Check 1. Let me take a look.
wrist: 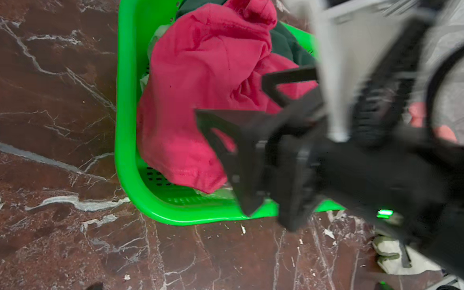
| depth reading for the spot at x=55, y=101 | 31.0 cm. |
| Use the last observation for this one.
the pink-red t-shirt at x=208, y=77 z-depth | 26.8 cm. |
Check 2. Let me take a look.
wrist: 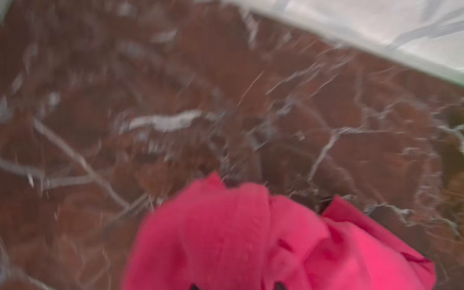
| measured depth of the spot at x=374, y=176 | 36.9 cm. |
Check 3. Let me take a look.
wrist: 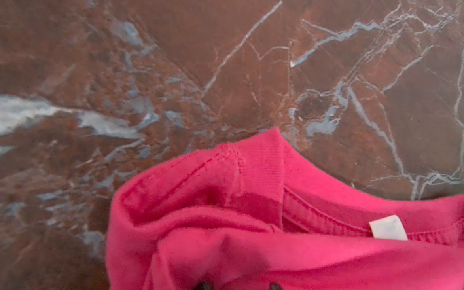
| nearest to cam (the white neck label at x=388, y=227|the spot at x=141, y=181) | The spot at x=141, y=181. |
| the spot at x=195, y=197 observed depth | 9.5 cm. |
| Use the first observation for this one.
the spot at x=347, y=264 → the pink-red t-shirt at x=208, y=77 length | 42.5 cm. |
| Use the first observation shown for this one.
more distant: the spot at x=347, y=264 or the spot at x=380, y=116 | The spot at x=347, y=264. |
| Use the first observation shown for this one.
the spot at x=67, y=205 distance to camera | 29.0 cm. |
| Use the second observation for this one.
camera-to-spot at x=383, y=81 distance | 40.9 cm. |
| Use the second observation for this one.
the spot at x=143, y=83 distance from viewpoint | 34.0 cm. |
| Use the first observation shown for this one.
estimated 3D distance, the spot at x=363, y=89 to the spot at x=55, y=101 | 32.4 cm. |
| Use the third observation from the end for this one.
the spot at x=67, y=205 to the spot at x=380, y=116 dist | 30.7 cm. |
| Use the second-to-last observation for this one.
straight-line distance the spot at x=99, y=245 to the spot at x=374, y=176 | 36.0 cm. |
